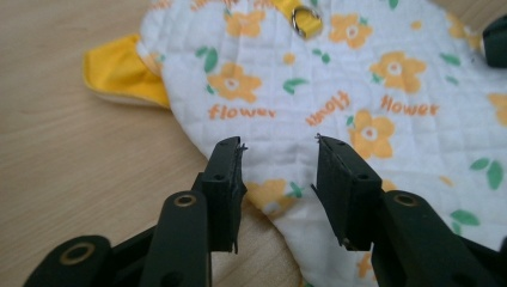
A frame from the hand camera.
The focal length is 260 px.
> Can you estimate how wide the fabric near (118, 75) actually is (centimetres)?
3.8 centimetres
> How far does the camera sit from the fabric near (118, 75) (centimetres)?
15.0 centimetres
